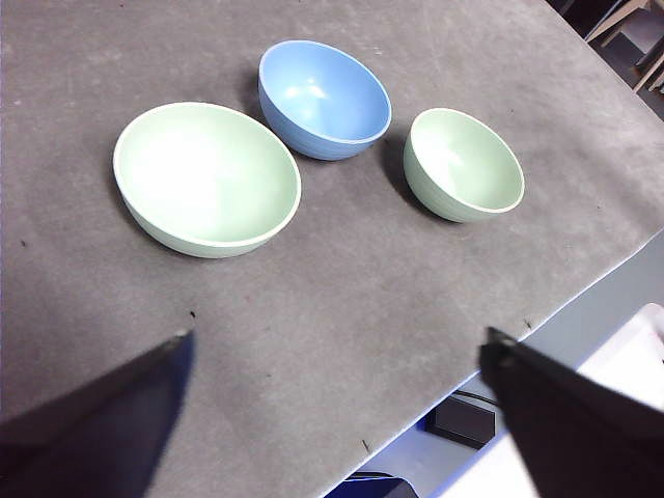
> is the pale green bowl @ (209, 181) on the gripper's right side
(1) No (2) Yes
(1)
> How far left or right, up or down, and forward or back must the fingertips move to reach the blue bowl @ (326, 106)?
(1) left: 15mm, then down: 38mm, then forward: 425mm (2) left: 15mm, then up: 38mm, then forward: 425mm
(2)
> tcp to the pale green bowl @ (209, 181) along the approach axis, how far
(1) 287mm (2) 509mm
(1)
